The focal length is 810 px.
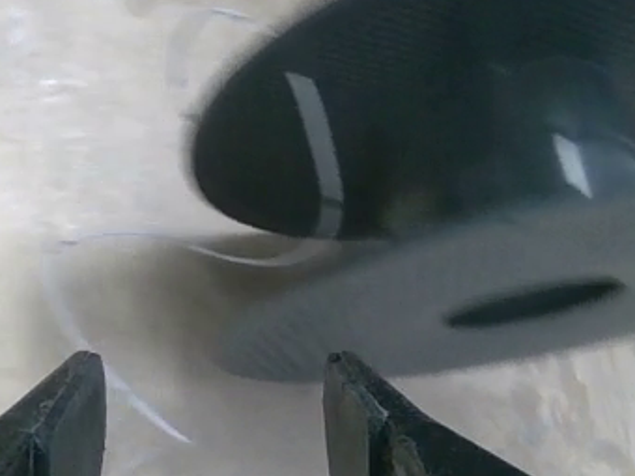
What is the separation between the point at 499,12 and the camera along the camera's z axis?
202 mm

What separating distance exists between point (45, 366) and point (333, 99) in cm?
14.0

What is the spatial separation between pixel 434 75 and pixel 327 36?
0.096 feet

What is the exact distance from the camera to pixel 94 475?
0.127 metres

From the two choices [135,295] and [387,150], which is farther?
[135,295]

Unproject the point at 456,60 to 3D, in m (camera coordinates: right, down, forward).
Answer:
(0.034, -0.044, 0.212)

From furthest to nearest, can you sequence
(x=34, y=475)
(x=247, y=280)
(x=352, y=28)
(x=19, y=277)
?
1. (x=247, y=280)
2. (x=19, y=277)
3. (x=352, y=28)
4. (x=34, y=475)

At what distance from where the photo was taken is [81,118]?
0.308 m

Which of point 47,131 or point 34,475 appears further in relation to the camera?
point 47,131

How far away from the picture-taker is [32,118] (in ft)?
0.977

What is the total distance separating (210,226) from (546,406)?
7.45 inches

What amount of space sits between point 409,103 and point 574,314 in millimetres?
86

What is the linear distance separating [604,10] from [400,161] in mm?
63

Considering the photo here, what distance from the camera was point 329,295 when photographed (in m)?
0.226

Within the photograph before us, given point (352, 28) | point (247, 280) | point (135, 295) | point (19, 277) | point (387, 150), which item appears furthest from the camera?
point (247, 280)

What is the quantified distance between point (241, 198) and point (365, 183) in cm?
4.2

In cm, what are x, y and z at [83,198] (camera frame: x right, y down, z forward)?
(-8.9, -1.5, 30.1)

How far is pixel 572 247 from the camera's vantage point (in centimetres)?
21.2

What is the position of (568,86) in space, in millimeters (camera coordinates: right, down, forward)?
(61, -37, 211)

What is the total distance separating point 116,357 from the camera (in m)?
0.291

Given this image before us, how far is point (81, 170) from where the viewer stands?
0.303 meters

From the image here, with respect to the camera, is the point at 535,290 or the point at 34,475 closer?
the point at 34,475

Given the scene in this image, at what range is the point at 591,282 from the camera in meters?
0.236
